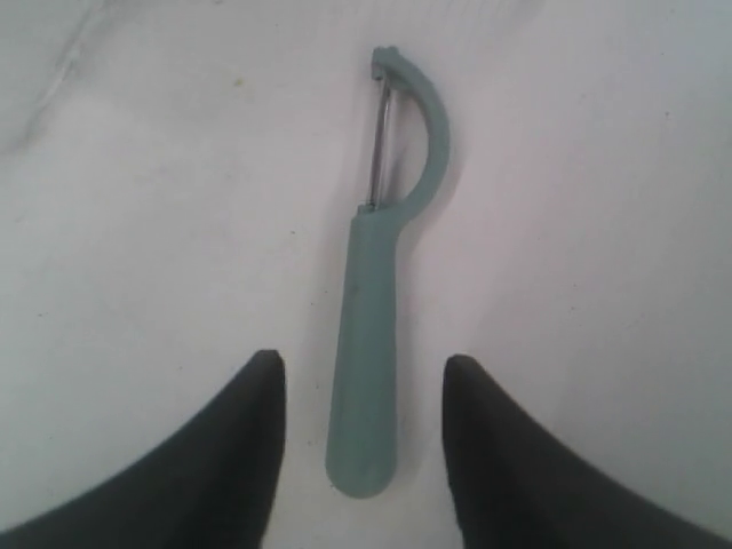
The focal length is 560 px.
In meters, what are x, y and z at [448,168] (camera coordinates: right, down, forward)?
(0.032, -0.031, 0.212)

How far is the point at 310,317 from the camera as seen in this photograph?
8.11 inches

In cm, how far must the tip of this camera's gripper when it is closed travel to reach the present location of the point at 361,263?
8.2

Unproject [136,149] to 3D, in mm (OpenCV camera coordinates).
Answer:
(-85, -38, 212)

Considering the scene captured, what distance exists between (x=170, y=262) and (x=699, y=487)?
206 mm

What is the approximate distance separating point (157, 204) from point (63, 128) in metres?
0.046

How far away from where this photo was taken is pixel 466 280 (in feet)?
0.681

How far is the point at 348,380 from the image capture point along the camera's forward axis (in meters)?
0.189

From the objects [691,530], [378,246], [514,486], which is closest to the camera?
[691,530]

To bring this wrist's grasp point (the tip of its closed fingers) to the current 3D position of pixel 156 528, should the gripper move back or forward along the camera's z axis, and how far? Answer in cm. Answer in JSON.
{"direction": "back", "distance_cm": 5.8}

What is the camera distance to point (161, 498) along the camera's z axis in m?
0.069

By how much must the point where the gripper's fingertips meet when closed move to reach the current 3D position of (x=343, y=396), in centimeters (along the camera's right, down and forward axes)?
(-0.9, 1.5, 6.8)

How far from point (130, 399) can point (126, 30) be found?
0.138 m

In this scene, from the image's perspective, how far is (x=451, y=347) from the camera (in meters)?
0.205

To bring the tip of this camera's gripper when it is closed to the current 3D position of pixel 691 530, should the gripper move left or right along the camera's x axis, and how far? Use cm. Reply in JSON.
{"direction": "right", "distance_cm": 3.3}

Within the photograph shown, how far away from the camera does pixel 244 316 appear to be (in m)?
0.206

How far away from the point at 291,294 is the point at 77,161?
94mm

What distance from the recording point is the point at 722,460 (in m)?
0.204

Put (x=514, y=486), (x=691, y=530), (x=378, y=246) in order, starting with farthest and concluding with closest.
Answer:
(x=378, y=246)
(x=514, y=486)
(x=691, y=530)

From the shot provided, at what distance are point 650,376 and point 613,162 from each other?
8.0cm

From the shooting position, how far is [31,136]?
212 millimetres

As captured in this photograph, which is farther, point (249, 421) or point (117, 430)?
point (117, 430)

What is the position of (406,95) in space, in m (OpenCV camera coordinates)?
(0.016, -0.059, 0.215)

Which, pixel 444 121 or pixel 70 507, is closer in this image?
pixel 70 507

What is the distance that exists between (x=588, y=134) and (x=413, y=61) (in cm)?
7.2

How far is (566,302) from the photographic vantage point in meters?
0.207

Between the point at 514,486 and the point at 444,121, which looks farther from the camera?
the point at 444,121
